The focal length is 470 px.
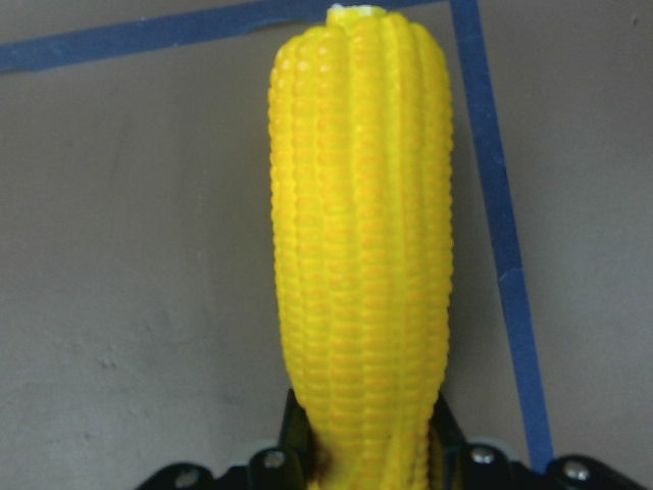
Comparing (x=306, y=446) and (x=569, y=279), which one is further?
(x=569, y=279)

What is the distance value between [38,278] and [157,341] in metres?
0.044

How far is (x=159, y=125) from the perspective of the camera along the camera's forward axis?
0.156 metres

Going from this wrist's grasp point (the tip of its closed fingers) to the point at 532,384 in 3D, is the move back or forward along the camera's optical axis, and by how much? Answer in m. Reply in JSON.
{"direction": "forward", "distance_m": 0.019}

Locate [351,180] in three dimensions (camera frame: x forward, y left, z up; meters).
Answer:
(0.120, -0.006, 0.017)

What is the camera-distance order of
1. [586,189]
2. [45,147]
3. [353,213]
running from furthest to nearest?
[586,189]
[45,147]
[353,213]

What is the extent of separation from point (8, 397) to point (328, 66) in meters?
0.149

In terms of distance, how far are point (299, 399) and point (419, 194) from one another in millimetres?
67

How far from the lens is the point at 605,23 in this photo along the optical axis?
171mm

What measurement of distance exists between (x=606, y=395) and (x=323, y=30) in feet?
0.554

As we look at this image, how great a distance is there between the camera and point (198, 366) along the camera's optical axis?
164 mm

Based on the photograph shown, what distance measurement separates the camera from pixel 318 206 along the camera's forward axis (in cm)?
12.3

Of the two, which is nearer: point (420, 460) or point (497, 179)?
point (420, 460)

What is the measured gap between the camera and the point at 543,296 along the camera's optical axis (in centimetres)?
17.6

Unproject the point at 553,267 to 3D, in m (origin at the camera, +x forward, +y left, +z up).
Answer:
(0.176, -0.084, -0.008)

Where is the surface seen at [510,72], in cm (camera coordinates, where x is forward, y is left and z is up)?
(16.8, -6.5, 6.2)

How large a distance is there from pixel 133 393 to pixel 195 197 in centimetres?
7.1

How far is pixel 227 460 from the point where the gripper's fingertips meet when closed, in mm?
52

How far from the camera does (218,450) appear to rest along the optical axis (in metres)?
0.167

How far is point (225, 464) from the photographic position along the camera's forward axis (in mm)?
168

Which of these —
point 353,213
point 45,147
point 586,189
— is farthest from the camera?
point 586,189

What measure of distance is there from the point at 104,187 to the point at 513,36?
0.493 ft

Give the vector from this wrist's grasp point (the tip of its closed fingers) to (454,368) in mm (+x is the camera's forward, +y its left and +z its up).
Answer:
(15, -35, 13)

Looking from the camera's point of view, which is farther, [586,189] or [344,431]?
[586,189]

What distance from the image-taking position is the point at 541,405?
0.591ft

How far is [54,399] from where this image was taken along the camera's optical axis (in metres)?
0.160

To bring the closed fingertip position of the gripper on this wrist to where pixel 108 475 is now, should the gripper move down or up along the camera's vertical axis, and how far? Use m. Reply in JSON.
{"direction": "down", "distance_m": 0.022}
